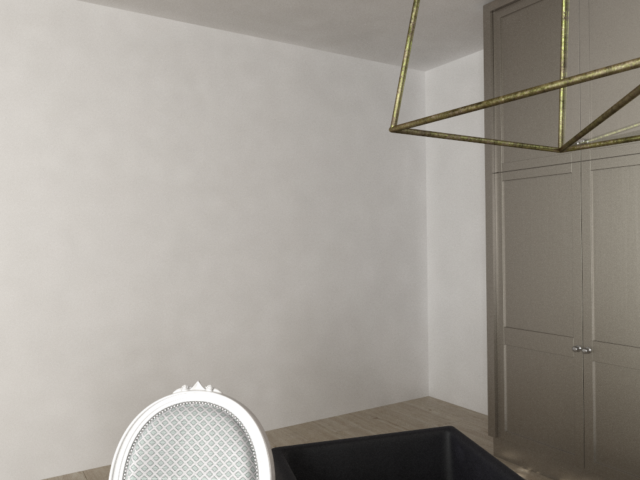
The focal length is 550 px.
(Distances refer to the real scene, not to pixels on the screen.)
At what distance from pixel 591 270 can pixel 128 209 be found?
2278 mm

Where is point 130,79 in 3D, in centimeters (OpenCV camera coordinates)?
(-100, -85, 293)

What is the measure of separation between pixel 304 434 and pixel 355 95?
2.19 m

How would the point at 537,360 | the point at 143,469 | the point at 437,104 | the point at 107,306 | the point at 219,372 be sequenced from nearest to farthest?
the point at 143,469 → the point at 537,360 → the point at 107,306 → the point at 219,372 → the point at 437,104

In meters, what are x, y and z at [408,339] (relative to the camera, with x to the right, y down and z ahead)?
(0.63, 0.71, 3.95)

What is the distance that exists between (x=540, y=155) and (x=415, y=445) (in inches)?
65.2

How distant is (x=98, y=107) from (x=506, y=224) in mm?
2177

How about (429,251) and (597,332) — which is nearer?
(597,332)

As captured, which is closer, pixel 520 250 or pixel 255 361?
pixel 520 250

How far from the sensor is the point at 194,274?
3112 millimetres

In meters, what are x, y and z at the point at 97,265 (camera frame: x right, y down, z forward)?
(-1.14, 0.13, 2.84)

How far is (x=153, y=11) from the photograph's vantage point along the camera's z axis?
2.94 metres

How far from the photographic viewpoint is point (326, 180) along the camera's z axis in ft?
11.8

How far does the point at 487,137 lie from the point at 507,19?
599 mm

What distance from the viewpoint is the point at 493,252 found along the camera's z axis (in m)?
2.87

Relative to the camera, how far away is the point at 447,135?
0.65 metres

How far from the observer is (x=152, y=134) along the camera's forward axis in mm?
2995

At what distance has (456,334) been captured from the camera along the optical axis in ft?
12.5

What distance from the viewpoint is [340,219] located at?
3.64 m

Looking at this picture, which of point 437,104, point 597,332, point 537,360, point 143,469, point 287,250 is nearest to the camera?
point 143,469

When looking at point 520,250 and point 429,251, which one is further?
point 429,251

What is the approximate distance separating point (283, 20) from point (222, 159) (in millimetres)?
843

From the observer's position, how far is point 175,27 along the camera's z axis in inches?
121
